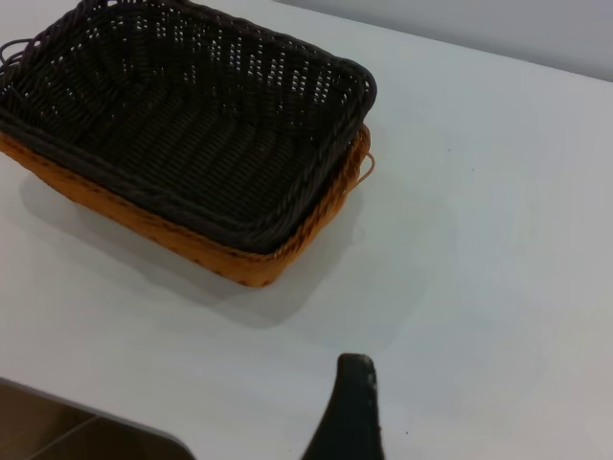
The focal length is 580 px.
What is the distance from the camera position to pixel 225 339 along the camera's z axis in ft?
1.688

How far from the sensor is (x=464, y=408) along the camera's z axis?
48.8 centimetres

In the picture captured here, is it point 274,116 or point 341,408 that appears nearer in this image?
point 341,408

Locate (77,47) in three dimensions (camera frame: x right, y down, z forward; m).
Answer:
(-0.220, -0.184, 0.577)

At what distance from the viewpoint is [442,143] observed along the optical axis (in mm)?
663

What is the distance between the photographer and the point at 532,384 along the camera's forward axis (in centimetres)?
50.1

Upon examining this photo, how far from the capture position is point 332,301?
21.28 inches

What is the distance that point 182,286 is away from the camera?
54.2 centimetres

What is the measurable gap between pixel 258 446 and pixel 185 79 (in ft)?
1.225

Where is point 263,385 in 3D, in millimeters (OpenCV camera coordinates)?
(-32, 127, 493)

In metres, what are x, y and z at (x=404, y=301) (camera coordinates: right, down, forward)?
(0.096, 0.062, 0.543)

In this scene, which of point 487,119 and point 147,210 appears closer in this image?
point 147,210

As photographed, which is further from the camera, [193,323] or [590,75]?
[590,75]

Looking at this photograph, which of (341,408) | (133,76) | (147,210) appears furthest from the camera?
(133,76)

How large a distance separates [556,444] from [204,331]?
0.306m

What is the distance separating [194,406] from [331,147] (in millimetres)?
239

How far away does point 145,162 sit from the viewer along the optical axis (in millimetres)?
589

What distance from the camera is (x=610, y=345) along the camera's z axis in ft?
1.722

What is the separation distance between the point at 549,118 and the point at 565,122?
1.9 centimetres

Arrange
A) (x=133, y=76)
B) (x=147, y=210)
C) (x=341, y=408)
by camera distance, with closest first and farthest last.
(x=341, y=408), (x=147, y=210), (x=133, y=76)

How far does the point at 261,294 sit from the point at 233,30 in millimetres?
246

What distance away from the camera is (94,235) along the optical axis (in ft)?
1.869

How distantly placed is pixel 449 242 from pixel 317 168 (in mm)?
202
